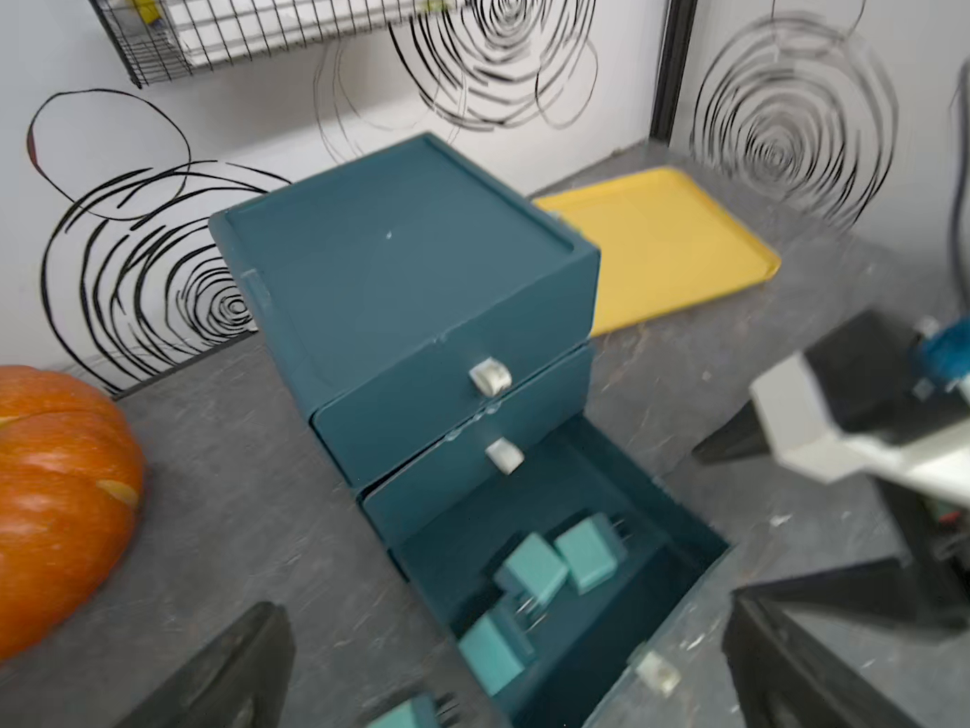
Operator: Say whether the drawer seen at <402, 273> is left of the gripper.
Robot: yes
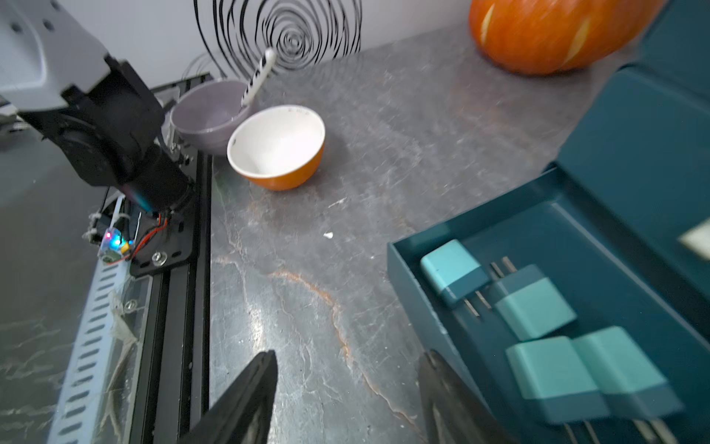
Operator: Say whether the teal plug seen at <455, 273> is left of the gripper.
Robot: no
